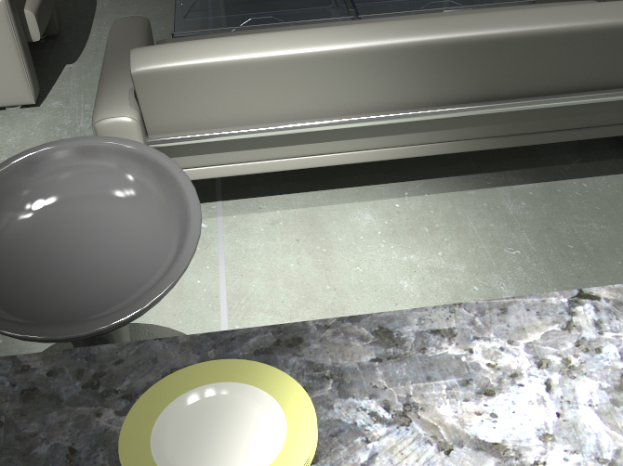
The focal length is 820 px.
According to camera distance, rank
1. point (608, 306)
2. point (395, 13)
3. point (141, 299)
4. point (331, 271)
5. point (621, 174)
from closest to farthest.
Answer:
point (608, 306) < point (141, 299) < point (331, 271) < point (621, 174) < point (395, 13)

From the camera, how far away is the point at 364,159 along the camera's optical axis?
287 cm

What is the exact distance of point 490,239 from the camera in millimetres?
2807

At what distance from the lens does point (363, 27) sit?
2.52 metres

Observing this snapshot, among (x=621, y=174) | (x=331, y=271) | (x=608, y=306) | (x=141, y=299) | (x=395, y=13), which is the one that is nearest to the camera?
(x=608, y=306)

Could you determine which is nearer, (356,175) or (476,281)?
(476,281)

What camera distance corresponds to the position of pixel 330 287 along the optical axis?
2.65 metres

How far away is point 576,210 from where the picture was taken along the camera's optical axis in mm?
2920

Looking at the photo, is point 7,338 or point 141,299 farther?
point 7,338

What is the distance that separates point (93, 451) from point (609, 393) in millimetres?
595

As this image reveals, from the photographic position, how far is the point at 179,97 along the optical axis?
2.55 m

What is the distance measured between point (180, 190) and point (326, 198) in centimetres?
157

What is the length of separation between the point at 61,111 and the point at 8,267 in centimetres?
240

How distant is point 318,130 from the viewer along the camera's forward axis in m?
2.68

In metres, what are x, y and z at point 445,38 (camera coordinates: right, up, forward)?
(0.40, 0.58, 2.50)

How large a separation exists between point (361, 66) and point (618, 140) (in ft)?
4.32

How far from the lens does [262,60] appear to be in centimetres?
247

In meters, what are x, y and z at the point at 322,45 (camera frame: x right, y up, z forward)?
(0.03, 0.56, 2.48)

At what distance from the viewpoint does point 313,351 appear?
1.03 metres

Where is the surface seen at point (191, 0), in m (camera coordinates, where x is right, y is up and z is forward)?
(-0.58, 1.12, 4.05)

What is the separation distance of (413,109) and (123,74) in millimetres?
954

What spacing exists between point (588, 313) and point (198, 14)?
3.18 meters

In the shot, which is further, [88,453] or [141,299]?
[141,299]
